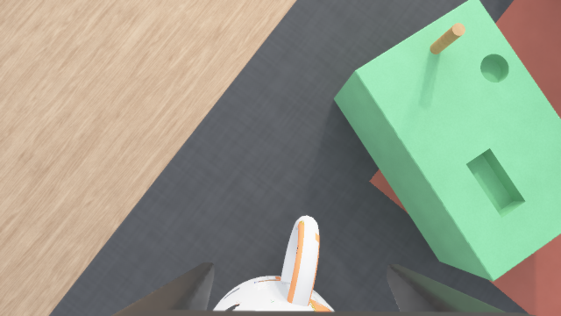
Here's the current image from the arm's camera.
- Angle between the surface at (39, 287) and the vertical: 90 degrees
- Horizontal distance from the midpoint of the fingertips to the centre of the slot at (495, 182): 10.8 centimetres
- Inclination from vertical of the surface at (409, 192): 0 degrees
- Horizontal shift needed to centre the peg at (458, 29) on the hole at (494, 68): 3.2 centimetres
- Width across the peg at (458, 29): 0.6 centimetres
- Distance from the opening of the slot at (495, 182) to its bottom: 0.9 centimetres
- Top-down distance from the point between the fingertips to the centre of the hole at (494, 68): 13.9 centimetres
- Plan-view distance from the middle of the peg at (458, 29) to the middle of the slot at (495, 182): 7.4 centimetres
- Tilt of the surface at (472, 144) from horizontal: 0 degrees
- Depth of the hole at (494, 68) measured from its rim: 0.7 centimetres
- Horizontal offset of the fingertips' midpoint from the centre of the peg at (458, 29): 12.5 centimetres
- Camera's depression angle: 84 degrees
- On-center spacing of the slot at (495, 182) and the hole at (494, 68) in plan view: 5.9 centimetres
